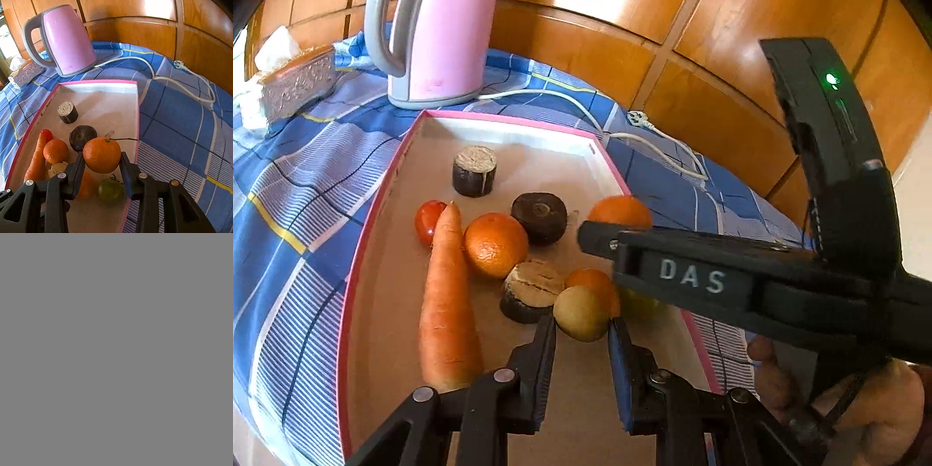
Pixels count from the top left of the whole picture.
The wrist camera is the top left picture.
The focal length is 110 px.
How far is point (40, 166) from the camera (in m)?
0.138
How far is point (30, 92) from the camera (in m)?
0.343
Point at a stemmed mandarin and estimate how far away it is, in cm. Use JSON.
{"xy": [102, 155], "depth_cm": 9.6}
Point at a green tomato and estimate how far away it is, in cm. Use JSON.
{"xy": [110, 191], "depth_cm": 10.3}
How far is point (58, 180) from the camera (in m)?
0.070
